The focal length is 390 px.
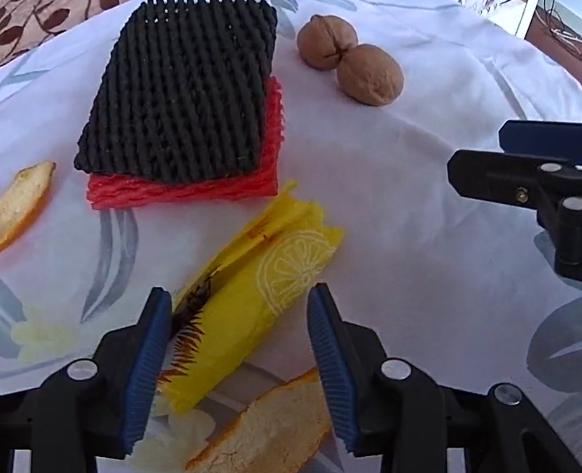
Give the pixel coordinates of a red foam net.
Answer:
(238,184)

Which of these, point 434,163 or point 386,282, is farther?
point 434,163

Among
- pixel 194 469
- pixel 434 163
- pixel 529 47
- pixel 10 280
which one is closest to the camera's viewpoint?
pixel 194 469

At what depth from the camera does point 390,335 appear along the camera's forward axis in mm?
145

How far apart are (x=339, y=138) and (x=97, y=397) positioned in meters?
0.159

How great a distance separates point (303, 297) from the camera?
15.1cm

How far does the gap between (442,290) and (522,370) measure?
52 millimetres

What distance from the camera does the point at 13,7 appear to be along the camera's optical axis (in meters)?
0.238

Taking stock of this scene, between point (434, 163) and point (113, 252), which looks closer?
point (113, 252)

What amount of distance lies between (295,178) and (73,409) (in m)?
0.137

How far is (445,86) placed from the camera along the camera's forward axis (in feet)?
0.687

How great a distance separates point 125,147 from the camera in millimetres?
144

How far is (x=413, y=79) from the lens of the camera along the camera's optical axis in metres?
0.212

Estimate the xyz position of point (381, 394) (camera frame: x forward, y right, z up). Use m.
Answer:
(0.079, 0.020, -0.034)

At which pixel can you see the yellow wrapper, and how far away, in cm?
[257,286], 13.0 cm

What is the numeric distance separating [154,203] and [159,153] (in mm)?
34

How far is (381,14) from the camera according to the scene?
251mm

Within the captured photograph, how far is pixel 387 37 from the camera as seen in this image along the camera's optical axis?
0.233 m

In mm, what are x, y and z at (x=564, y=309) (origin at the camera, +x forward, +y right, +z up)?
(148, 129, -37)

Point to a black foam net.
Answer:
[180,95]
